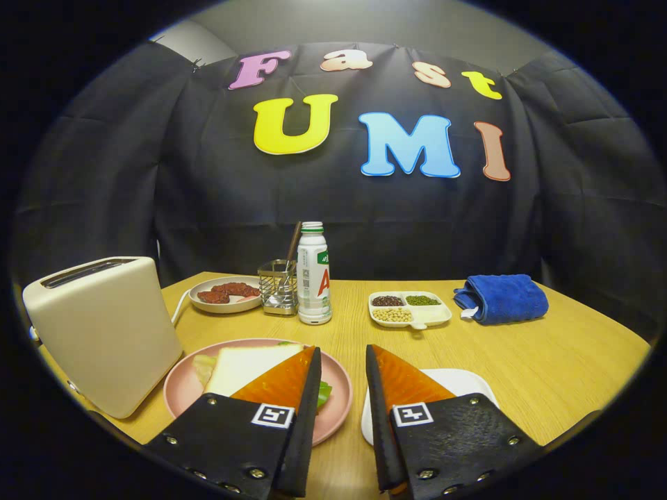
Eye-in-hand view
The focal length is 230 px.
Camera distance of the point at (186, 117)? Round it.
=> Around 70 centimeters
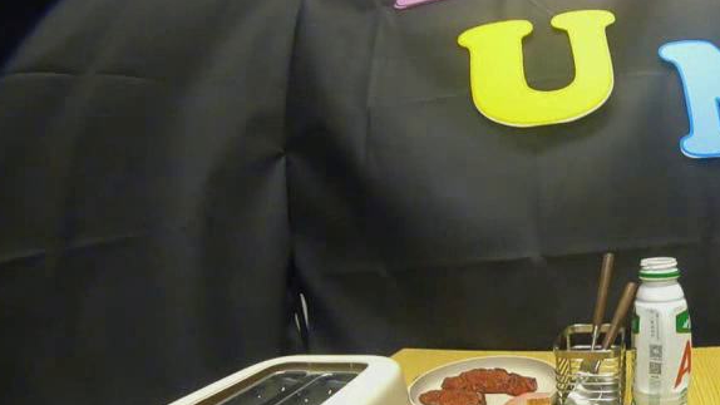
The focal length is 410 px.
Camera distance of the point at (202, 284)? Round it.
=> Around 84 centimeters
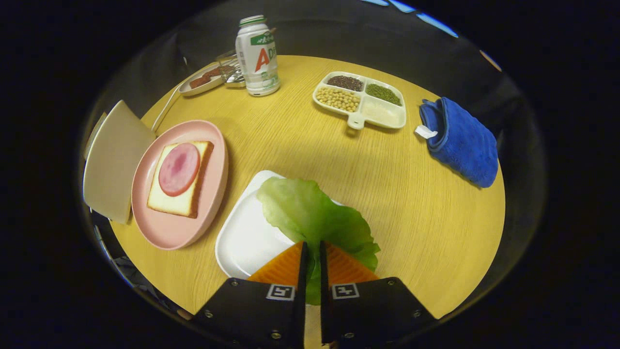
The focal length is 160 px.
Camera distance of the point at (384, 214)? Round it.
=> Around 22 centimeters
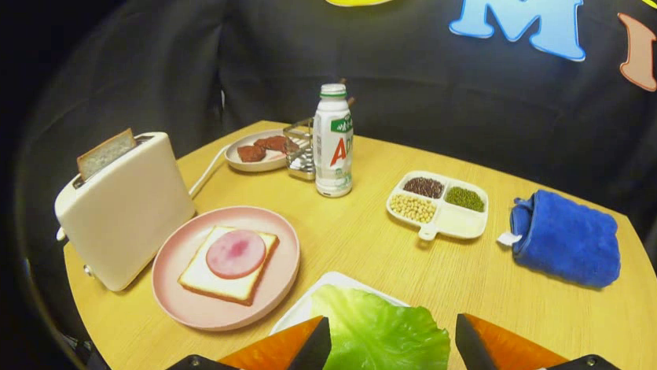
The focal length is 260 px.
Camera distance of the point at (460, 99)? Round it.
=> Around 54 centimeters
